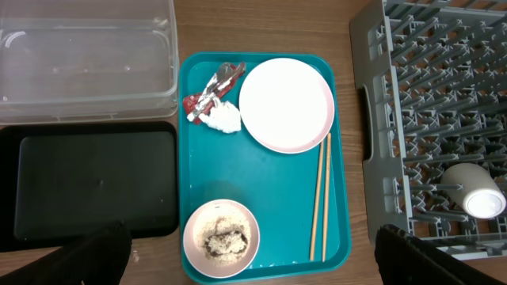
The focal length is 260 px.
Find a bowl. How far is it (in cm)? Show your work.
Pixel: (215, 271)
Endpoints: (183, 239), (259, 239)
Span in pixels = 259 - 183 = 76 px
Real span: about 12.0 cm
Distance from the camera = focal length * real span / span in pixels = 260 * 12.0 / 76 = 41.1 cm
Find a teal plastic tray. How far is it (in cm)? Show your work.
Pixel: (231, 169)
Endpoints: (179, 169), (342, 162)
Span in pixels = sqrt((342 - 179)^2 + (169 - 162)^2) = 163 px
Real span: about 30.3 cm
Distance from the camera = focal length * real span / span in pixels = 260 * 30.3 / 163 = 48.3 cm
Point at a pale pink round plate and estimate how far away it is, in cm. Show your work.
Pixel: (286, 95)
Endpoints: (286, 58), (286, 153)
Span in pixels = 153 - 58 = 95 px
Real span: about 18.3 cm
Distance from the camera = focal length * real span / span in pixels = 260 * 18.3 / 95 = 50.1 cm
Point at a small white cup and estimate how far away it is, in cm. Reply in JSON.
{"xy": [479, 199], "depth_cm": 42.0}
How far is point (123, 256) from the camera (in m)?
0.091
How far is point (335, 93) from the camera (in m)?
0.514
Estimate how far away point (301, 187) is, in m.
0.487
